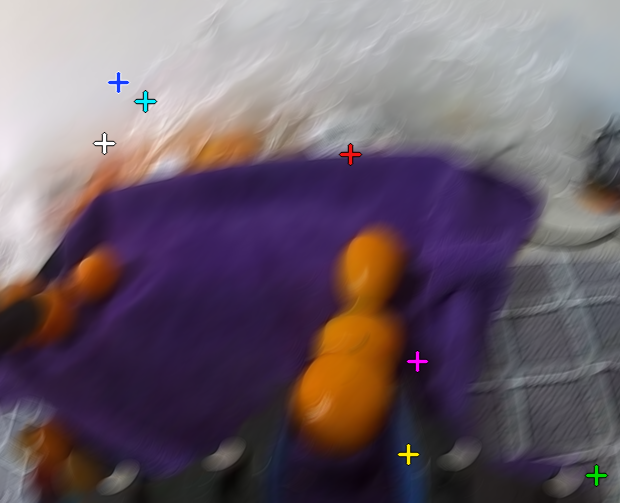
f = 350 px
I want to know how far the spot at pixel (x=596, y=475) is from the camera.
~8.2 centimetres.
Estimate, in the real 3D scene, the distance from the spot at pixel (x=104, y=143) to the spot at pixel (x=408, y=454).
~52.6 centimetres.
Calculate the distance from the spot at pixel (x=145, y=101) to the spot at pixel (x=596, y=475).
~46.2 centimetres.
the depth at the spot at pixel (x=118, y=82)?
~37.1 centimetres.
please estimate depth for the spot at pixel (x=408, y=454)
~7.5 centimetres.
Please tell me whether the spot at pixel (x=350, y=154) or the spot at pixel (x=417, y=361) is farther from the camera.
The spot at pixel (x=350, y=154).
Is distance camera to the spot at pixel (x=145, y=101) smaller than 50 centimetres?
Yep.
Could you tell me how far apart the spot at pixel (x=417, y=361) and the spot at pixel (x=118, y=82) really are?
~46.2 centimetres.
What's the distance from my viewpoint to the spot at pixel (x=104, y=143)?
~43.3 centimetres.
